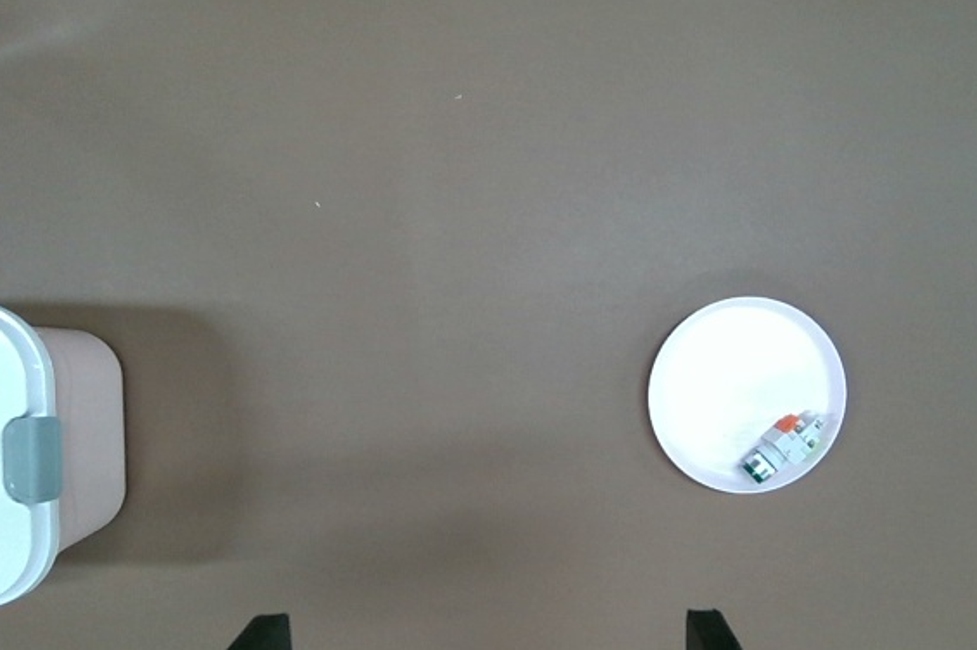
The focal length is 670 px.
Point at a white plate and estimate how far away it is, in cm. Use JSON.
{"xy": [746, 362], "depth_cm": 63.4}
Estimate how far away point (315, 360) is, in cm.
64.7
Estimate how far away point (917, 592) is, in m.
0.650
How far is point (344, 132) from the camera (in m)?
0.630
